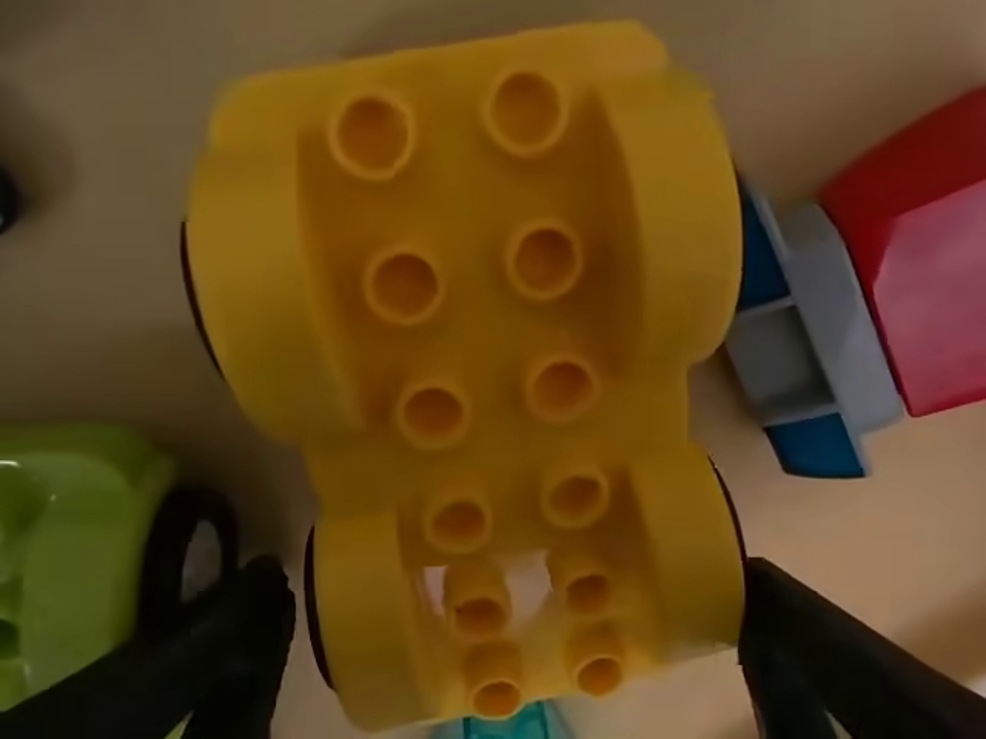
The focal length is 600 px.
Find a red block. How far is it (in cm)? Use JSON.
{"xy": [909, 207], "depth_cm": 7.6}
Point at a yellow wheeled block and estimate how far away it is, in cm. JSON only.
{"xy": [464, 250], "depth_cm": 6.9}
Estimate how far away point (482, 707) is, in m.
0.091
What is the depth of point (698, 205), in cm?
6.1
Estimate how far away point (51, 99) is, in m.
0.077
